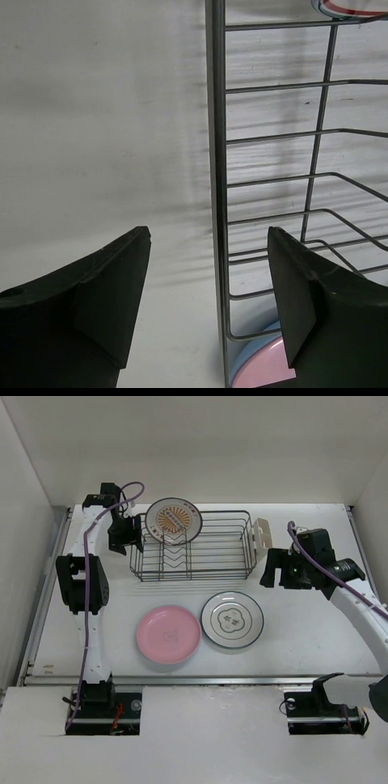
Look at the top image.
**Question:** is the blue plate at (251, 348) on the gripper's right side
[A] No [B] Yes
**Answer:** [B] Yes

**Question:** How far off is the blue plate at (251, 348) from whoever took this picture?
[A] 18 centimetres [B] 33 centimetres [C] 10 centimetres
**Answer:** [B] 33 centimetres

